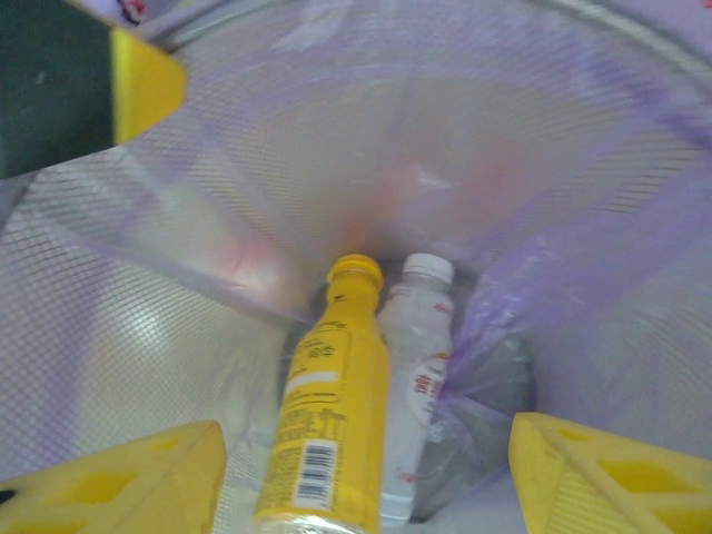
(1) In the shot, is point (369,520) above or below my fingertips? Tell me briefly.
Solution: Point (369,520) appears below the fingertips in the shot.
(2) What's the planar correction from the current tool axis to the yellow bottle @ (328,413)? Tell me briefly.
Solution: The gripper should go 1.9 centimetres left and 10.3 centimetres down.
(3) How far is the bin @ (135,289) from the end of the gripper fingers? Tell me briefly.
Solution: The bin @ (135,289) sits 16.7 centimetres from the gripper's fingertips.
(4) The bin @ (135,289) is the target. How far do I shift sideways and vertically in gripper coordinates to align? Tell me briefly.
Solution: Move the gripper 11.3 centimetres left and 2.7 centimetres down.
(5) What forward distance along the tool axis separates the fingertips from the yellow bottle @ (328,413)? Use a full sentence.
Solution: Depth-wise, along the approach, the yellow bottle @ (328,413) lies in front of the fingers by 11.7 centimetres.
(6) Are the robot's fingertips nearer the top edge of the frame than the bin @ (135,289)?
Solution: No.
